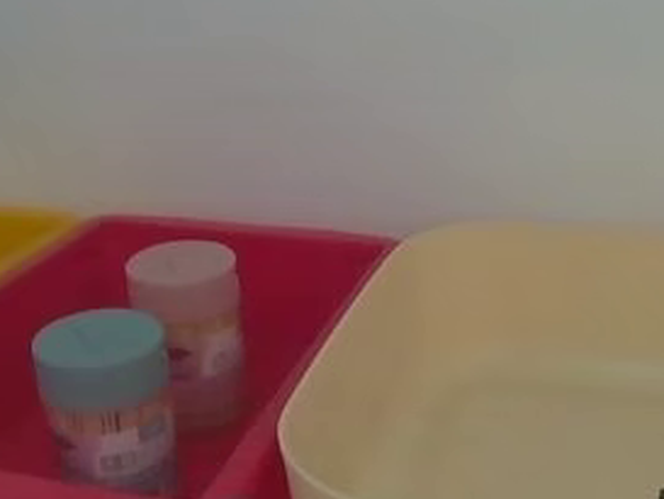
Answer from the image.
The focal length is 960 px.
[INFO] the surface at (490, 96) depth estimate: 0.503 meters.
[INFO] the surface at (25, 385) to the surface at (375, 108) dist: 0.230 meters.
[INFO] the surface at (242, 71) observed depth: 0.548 meters.
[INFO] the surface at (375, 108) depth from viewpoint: 0.529 meters.
